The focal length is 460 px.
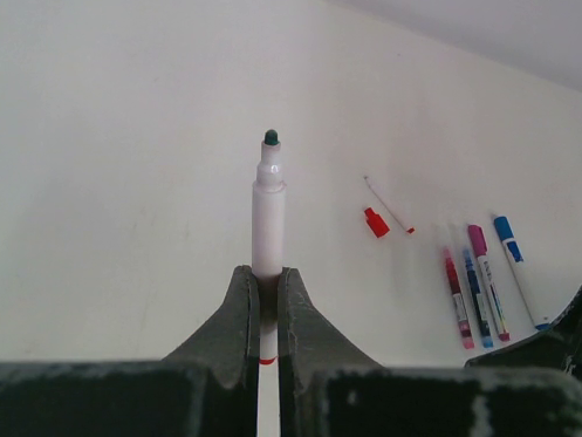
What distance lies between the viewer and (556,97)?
796 millimetres

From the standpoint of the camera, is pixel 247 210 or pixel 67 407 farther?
pixel 247 210

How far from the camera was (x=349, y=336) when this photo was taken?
44.2 cm

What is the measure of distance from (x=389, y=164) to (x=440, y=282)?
0.158 metres

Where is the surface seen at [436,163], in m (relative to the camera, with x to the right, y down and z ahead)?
(0.190, -0.072, 0.605)

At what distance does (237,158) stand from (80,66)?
19.7cm

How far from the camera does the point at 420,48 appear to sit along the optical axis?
72.4cm

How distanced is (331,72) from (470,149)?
220 mm

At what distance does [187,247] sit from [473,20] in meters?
0.600

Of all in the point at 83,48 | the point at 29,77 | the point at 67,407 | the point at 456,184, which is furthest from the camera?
the point at 456,184

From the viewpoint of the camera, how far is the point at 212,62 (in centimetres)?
55.2

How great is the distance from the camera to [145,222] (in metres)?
0.424

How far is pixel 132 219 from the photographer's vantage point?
0.421 meters

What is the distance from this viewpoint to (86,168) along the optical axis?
42.9cm

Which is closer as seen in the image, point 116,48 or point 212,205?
point 212,205

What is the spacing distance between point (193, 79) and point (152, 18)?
0.104 meters

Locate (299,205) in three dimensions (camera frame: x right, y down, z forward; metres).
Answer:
(0.009, -0.014, 0.495)

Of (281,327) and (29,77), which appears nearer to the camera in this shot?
(281,327)

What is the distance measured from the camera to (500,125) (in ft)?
2.287

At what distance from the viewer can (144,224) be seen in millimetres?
422

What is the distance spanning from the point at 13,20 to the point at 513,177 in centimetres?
65.4

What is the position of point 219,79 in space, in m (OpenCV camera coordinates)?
(-0.086, -0.167, 0.544)

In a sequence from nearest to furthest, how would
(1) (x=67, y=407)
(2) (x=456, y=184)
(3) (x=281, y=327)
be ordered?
1. (1) (x=67, y=407)
2. (3) (x=281, y=327)
3. (2) (x=456, y=184)
